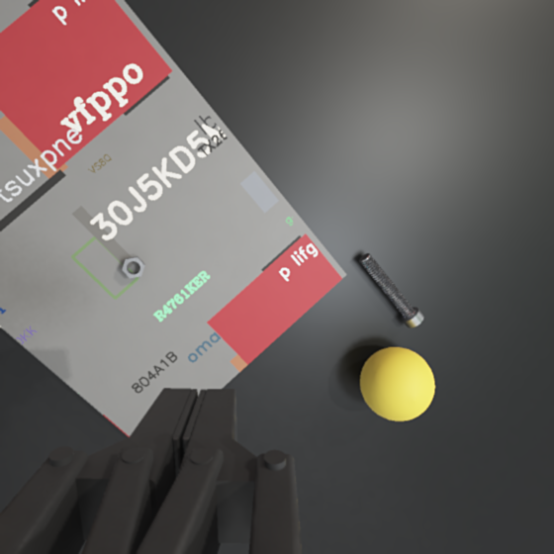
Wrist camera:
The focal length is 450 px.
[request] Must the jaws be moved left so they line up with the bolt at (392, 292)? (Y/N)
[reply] N
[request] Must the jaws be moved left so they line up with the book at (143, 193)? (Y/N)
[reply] Y
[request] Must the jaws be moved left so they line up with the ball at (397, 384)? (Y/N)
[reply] N
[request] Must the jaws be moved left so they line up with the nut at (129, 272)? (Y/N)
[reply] Y
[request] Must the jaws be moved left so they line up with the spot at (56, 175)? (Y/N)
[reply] Y
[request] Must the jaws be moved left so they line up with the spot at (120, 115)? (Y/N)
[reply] Y
